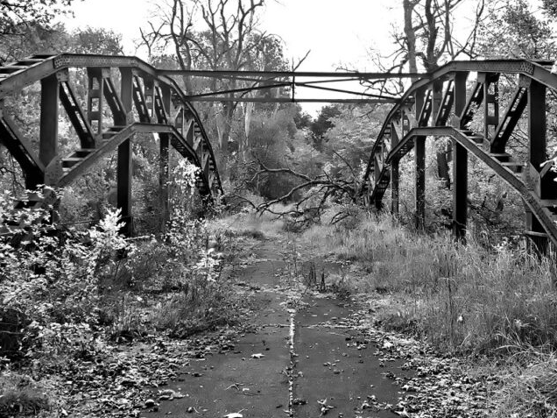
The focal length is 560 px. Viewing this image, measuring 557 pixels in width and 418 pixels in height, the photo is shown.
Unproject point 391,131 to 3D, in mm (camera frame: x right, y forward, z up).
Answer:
(3181, 15715, 2178)

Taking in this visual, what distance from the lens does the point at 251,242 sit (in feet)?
48.2

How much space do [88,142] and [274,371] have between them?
5094 mm

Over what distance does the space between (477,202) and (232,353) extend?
8858 mm

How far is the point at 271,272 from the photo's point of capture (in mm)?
10532

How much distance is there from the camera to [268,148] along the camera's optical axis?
37.3m

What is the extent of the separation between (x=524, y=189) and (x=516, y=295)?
2624mm

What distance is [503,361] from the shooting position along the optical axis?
4788mm

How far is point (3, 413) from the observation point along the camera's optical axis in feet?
13.6

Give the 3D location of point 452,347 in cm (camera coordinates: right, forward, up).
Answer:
(165, 534, -131)

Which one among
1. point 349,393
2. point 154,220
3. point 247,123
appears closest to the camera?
point 349,393

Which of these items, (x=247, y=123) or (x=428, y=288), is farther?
(x=247, y=123)

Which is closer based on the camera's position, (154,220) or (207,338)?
(207,338)

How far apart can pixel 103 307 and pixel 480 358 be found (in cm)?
397

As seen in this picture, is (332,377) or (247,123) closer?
(332,377)

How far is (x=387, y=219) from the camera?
1316 centimetres

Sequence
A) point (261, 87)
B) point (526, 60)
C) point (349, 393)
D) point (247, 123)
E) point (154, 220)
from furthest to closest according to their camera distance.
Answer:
1. point (247, 123)
2. point (261, 87)
3. point (154, 220)
4. point (526, 60)
5. point (349, 393)

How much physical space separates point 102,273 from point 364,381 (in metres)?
3.92

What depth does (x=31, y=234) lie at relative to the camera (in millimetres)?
6080

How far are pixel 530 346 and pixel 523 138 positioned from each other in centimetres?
1152

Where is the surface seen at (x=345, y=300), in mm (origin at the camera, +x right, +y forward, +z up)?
(969, 8141, -1304)

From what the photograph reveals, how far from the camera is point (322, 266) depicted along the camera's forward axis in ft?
34.9

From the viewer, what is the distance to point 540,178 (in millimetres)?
7036
